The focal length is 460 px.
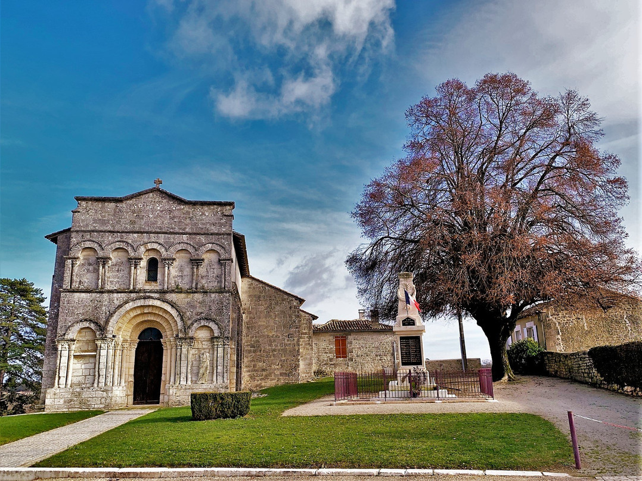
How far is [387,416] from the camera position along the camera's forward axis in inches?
506

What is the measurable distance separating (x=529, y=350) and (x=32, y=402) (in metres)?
29.2

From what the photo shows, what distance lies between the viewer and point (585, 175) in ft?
65.4

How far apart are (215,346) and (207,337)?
56cm

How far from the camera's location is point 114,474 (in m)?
8.49

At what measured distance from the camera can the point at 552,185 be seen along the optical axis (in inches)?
807

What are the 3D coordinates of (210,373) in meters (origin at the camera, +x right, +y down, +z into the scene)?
(-4.99, 6.03, 20.74)

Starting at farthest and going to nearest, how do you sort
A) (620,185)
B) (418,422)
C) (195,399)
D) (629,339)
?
(629,339) → (620,185) → (195,399) → (418,422)

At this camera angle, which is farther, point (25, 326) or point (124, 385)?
point (25, 326)

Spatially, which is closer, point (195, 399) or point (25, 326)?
point (195, 399)

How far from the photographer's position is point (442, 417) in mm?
12396

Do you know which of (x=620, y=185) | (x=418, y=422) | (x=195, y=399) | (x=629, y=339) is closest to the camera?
(x=418, y=422)

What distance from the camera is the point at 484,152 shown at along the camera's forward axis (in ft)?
70.4

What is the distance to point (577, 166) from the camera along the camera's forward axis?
1973cm

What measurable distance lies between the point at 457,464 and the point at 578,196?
15.9 meters

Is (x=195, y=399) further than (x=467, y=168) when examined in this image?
No

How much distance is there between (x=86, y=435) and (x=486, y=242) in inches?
604

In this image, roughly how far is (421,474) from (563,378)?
54.5ft

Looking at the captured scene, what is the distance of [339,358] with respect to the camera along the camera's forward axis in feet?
101

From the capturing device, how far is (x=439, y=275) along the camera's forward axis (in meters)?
19.2

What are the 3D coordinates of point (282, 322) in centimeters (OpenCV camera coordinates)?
(-234, 495, 2766)

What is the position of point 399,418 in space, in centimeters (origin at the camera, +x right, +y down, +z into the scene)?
(213, 483, 1239)

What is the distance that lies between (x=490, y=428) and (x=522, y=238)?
9.22m
